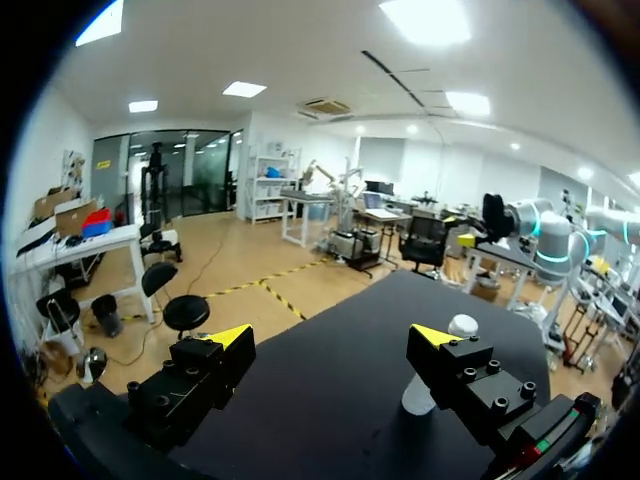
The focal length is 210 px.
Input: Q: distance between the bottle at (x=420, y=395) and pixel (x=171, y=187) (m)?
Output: 5.46
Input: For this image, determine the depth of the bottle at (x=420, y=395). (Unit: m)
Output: 0.27
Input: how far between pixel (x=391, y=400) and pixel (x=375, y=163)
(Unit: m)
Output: 3.62
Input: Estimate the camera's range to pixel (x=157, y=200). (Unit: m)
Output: 2.02
